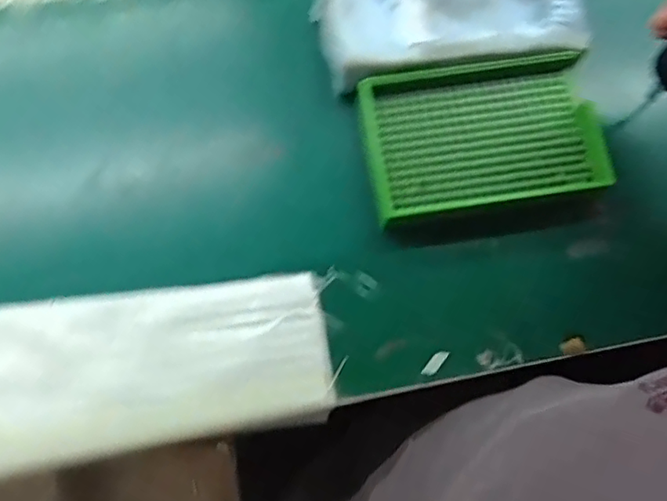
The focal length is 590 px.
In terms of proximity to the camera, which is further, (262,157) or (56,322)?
(262,157)

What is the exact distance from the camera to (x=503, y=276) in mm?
367

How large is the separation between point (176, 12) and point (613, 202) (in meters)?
0.330

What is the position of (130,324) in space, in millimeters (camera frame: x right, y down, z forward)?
(-119, 44, 338)

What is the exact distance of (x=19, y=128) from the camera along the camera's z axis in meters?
0.443

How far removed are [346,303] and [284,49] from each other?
226 mm

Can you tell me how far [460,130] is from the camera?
373 millimetres

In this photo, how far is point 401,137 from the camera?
0.371 m

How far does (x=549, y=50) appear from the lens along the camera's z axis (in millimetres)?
380

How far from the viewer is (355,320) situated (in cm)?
35.5

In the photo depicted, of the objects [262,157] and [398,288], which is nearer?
[398,288]

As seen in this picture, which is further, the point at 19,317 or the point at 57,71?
the point at 57,71

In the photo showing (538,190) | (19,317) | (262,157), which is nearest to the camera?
(19,317)

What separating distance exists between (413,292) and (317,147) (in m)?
0.218

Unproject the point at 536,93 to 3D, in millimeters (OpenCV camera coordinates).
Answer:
(127, -99, 383)

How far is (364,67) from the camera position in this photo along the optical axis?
0.370 meters

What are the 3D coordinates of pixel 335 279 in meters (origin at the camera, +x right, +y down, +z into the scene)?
(0.000, 0.018, 0.358)

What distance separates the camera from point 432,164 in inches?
14.52

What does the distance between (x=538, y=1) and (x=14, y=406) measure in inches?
15.80

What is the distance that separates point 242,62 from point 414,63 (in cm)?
16.9

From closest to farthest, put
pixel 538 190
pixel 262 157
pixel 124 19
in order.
1. pixel 538 190
2. pixel 124 19
3. pixel 262 157

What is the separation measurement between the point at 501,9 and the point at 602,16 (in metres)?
0.297

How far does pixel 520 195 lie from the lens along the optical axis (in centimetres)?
36.7
